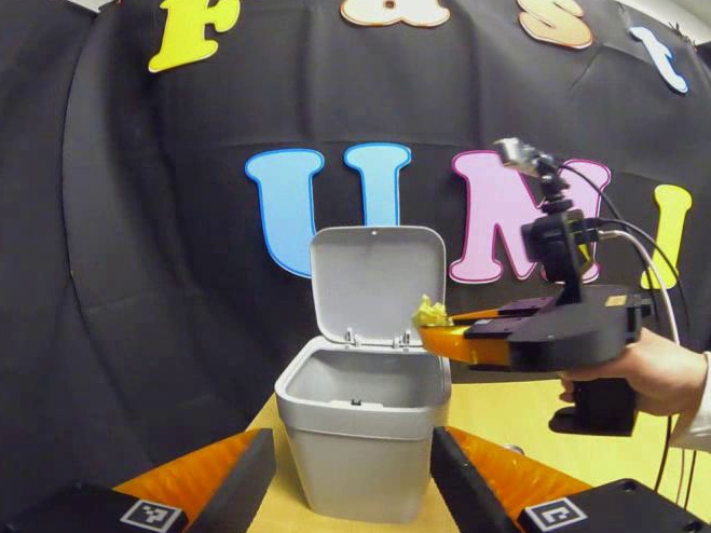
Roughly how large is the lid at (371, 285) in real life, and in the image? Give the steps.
True size ≈ 19.7 cm
Edges: (312, 285), (445, 285)
Size in the image = 445 - 312 = 133 px
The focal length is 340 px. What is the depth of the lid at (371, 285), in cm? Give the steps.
Depth = focal length · true size / size in the image = 340 · 19.7 / 133 = 50.4 cm
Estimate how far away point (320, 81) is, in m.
0.576
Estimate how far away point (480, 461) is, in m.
0.106
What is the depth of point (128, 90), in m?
0.549
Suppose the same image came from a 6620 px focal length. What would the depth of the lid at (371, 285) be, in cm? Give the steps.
Depth = focal length · true size / size in the image = 6620 · 19.7 / 133 = 980.6 cm
